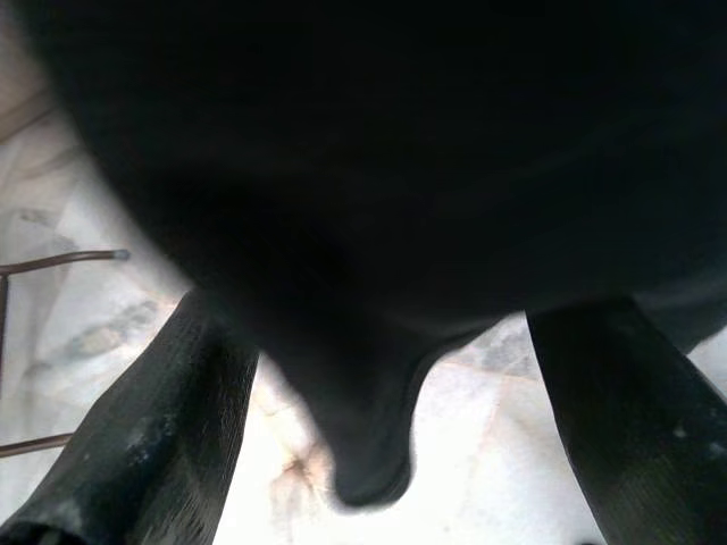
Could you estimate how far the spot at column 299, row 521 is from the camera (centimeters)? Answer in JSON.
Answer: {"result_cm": 71}
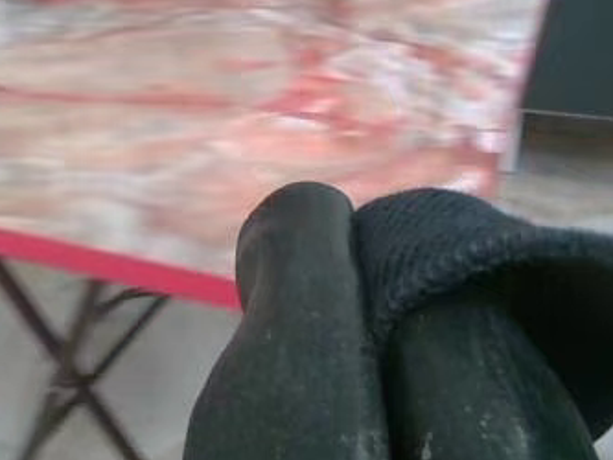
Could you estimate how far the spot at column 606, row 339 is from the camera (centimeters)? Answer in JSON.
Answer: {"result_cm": 8}
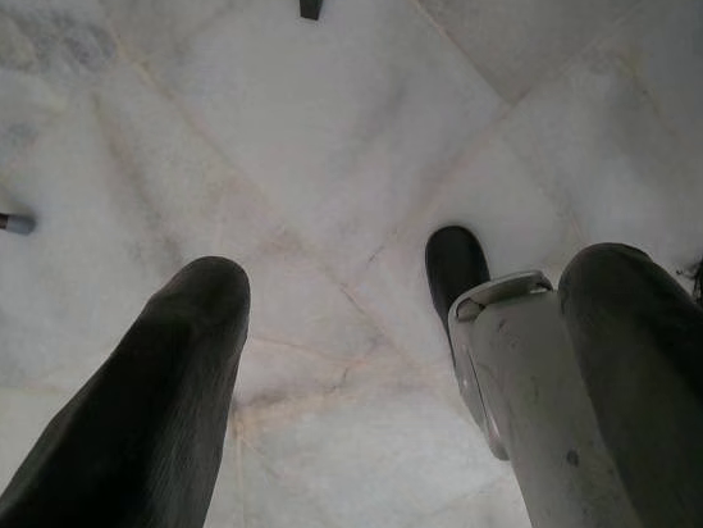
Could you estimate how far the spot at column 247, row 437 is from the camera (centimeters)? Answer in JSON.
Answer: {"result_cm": 66}
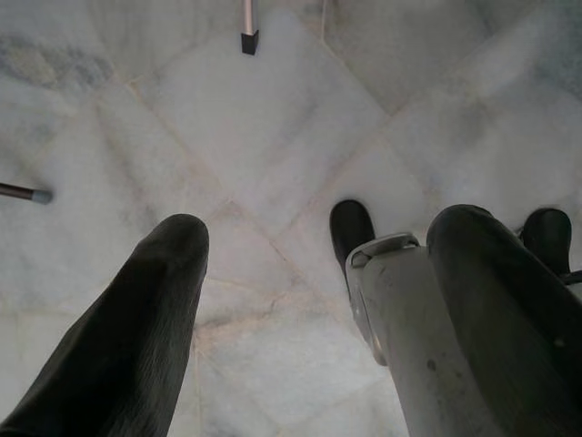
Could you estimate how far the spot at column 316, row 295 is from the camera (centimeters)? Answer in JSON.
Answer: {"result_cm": 62}
